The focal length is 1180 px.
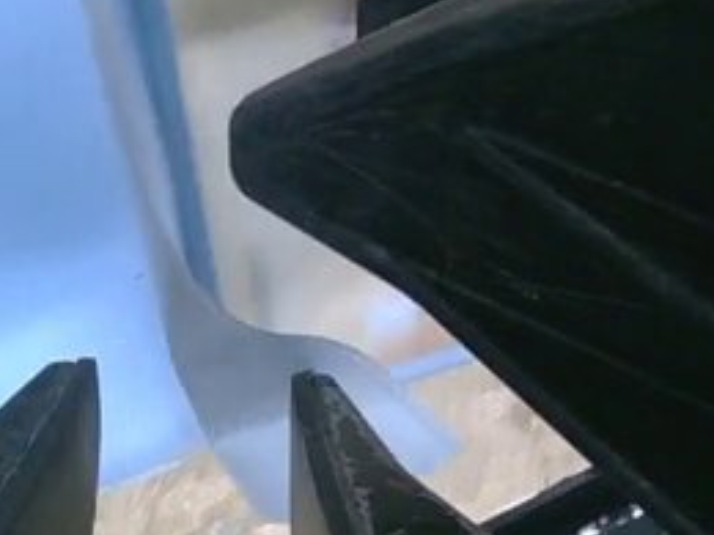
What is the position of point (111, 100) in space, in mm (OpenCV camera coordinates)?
(-37, -25, 173)

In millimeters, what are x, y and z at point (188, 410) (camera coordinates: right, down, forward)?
(-30, 25, 207)

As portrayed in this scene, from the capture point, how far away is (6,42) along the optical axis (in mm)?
162

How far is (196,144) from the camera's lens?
18.3 centimetres

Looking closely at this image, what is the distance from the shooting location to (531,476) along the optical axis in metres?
0.25

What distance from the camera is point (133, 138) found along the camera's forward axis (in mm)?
179

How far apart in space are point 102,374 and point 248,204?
0.124ft

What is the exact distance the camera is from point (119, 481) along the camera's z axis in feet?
0.68

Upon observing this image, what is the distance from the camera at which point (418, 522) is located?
0.10 metres

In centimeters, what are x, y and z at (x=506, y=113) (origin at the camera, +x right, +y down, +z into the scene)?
(1.4, -1.4, 11.1)

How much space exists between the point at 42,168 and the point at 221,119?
0.094 feet

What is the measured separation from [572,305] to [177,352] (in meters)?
0.10

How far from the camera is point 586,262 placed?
0.11 meters

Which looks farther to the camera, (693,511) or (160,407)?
(160,407)

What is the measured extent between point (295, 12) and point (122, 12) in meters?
0.03

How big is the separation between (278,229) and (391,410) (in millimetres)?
50

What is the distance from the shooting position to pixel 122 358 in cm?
19.6

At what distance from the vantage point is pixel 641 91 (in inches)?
3.91
